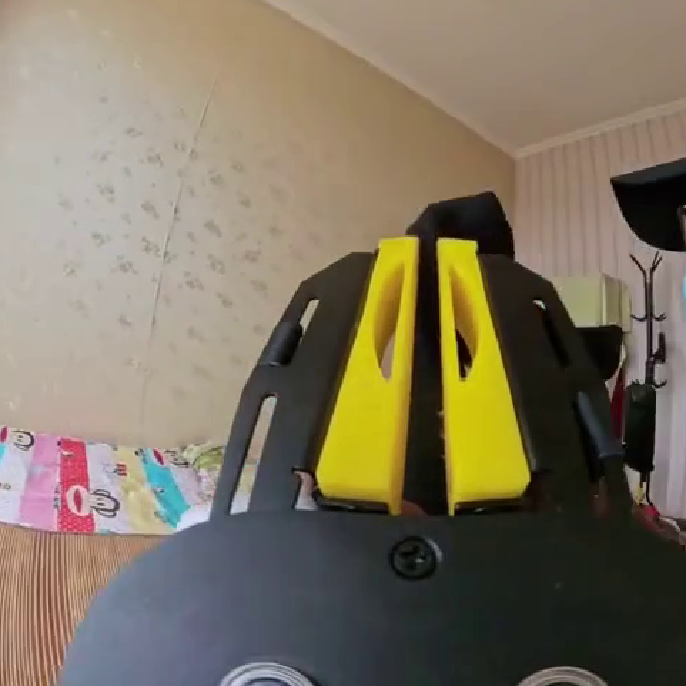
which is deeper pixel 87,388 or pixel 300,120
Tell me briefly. I'd go with pixel 300,120.
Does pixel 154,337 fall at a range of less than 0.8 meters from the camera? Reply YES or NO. NO
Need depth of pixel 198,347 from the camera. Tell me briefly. It's about 1.98 meters away.
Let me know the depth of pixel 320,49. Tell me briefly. About 2.23 meters.
